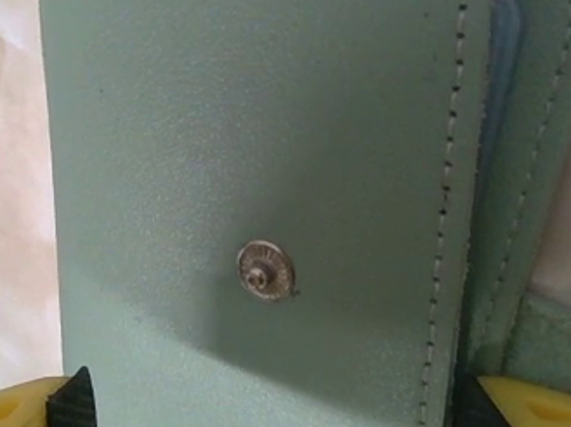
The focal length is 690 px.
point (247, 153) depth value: 3.6 inches.
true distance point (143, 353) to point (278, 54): 2.3 inches.
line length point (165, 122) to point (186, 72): 0.3 inches.
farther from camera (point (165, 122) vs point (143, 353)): Point (143, 353).
